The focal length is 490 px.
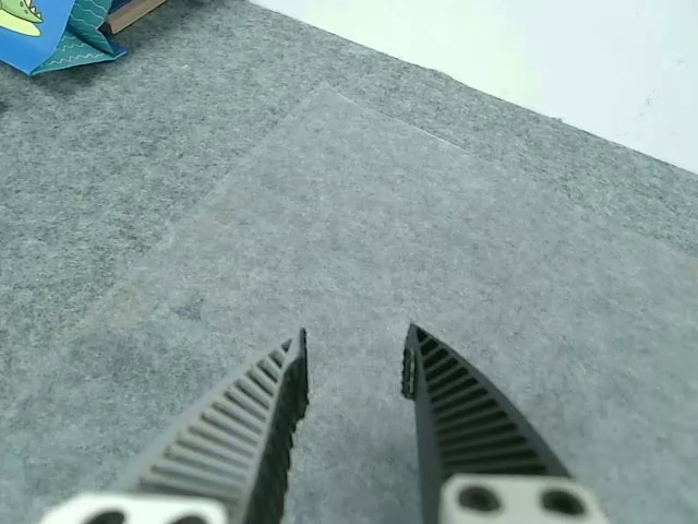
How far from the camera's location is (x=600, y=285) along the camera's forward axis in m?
0.309

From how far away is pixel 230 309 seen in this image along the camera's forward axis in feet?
0.846

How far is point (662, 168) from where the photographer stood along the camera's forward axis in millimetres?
385

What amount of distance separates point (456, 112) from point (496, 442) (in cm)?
33.6

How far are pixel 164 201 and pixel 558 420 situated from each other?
24.9 cm

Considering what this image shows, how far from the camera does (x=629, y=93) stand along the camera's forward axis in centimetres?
38.6

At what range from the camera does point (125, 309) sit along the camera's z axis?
0.248 m

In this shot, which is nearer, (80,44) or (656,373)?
(656,373)

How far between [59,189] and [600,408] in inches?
12.67

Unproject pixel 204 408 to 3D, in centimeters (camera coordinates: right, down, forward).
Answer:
(-2.8, 2.8, 9.7)

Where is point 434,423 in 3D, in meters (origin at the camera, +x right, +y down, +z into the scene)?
(0.017, 0.031, 0.096)

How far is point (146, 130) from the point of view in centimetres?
32.1

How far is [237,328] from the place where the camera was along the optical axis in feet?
0.828

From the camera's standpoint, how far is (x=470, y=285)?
293 millimetres

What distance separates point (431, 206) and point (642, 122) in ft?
0.666

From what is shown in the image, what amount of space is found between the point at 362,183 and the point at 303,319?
109 millimetres

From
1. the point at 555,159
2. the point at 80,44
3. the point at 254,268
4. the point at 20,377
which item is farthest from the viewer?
the point at 555,159

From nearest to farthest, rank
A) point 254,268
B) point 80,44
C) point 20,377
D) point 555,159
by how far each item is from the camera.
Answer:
point 20,377 < point 254,268 < point 80,44 < point 555,159

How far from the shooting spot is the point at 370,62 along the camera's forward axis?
40.4 cm

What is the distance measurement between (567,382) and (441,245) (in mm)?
105

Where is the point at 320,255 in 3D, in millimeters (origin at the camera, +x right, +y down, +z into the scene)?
(-16, -5, 287)

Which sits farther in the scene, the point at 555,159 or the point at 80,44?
the point at 555,159

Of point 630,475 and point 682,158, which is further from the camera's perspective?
point 682,158
